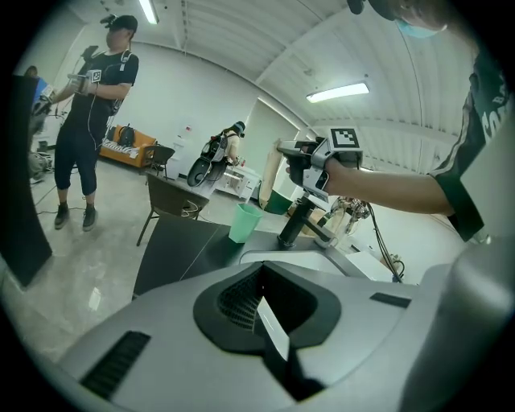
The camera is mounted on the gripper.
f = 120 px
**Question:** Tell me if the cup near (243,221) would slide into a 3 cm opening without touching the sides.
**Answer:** No

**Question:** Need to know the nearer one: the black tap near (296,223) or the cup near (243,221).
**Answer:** The cup.

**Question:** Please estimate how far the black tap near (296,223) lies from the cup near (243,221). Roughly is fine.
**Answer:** Around 20 cm, point to point.

